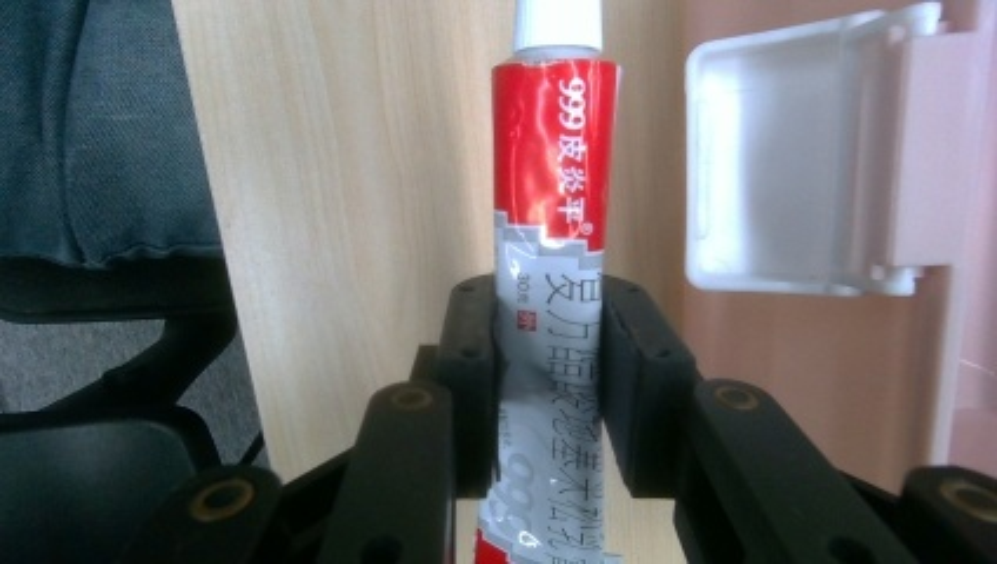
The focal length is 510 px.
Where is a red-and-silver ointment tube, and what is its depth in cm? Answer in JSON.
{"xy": [556, 83], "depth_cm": 6.8}
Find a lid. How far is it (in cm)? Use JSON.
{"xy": [791, 88], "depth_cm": 8.6}
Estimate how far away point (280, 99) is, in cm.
19.0
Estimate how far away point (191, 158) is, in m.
0.259
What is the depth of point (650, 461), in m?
0.075
